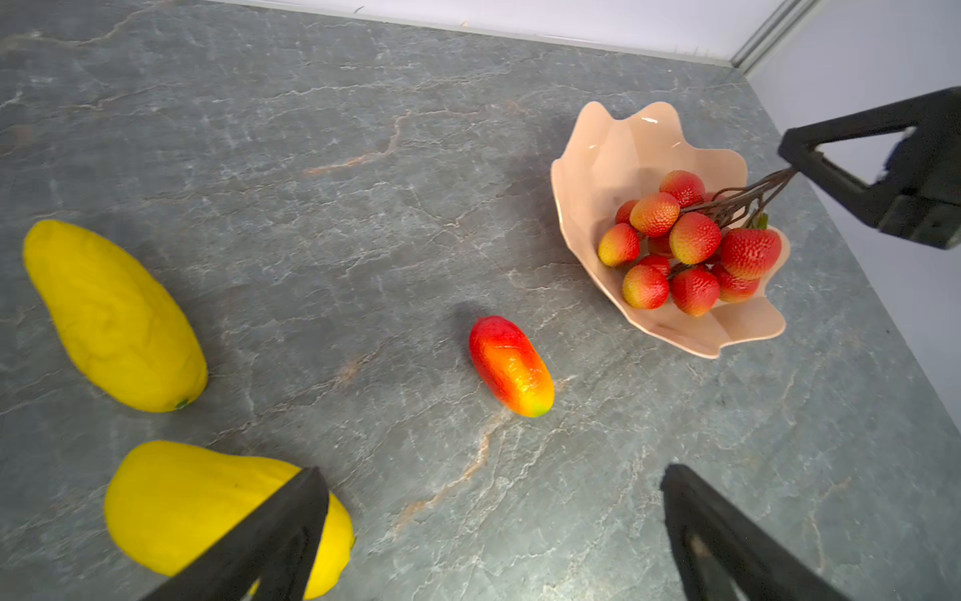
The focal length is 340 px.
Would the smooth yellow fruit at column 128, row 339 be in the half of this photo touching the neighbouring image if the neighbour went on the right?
no
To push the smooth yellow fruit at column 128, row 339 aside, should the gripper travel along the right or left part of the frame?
left
